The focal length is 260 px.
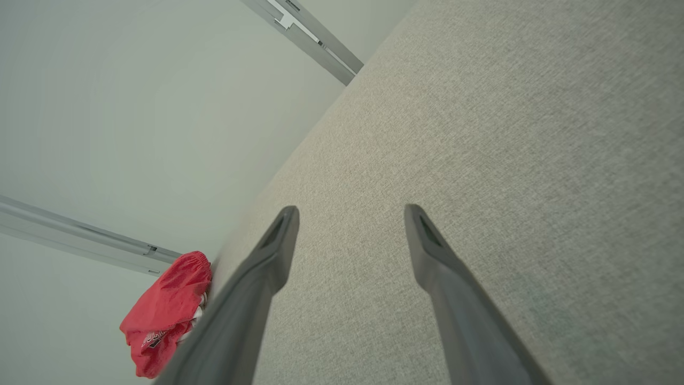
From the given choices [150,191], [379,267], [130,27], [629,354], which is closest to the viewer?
[629,354]

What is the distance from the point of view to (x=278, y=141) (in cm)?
83.3

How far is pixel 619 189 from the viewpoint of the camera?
0.116 m

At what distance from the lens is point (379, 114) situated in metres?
0.290

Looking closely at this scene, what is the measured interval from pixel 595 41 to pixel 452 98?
9.0 cm

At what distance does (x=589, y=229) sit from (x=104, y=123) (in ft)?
3.376

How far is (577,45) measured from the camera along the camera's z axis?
0.500 feet

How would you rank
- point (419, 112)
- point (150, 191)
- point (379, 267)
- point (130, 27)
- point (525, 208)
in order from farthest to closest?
point (150, 191), point (130, 27), point (419, 112), point (379, 267), point (525, 208)

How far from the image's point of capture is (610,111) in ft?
0.422

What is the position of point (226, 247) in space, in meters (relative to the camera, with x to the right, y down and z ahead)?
(-0.253, 0.123, 0.580)

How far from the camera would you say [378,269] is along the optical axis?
0.202 metres

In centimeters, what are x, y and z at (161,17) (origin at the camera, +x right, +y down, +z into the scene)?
(-42.4, -40.8, 59.9)

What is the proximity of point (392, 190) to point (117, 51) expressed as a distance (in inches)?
31.64

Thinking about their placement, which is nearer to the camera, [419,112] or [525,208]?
[525,208]

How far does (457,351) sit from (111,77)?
0.932 meters

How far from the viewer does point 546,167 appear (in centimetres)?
14.2

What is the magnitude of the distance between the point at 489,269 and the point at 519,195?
0.146ft

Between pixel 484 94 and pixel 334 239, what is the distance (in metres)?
0.174

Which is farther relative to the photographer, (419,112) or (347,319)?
(419,112)

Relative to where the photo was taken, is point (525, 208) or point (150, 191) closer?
point (525, 208)

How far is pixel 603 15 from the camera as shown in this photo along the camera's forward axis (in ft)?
0.482

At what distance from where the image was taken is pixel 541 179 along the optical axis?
0.142 m

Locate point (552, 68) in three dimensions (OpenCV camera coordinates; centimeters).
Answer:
(13.1, -7.7, 15.9)
